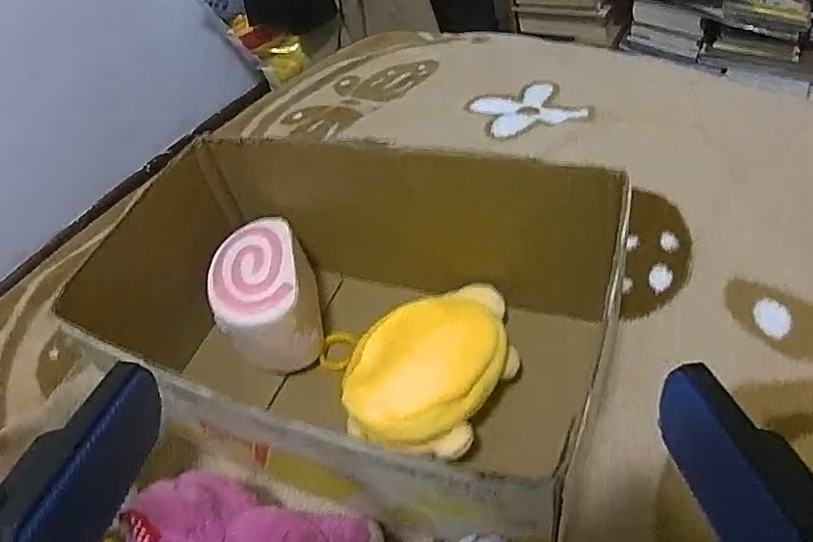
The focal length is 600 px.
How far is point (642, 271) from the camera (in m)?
0.34
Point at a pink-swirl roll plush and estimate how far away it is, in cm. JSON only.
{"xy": [265, 307], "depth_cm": 29.5}
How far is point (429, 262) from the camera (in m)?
0.33
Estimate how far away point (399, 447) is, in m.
0.25
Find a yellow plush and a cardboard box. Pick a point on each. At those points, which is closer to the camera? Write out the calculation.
Yellow plush: pixel (431, 364), depth ~ 26.5 cm
Cardboard box: pixel (389, 224), depth ~ 32.3 cm
Comparison: 26.5 < 32.3
Answer: yellow plush
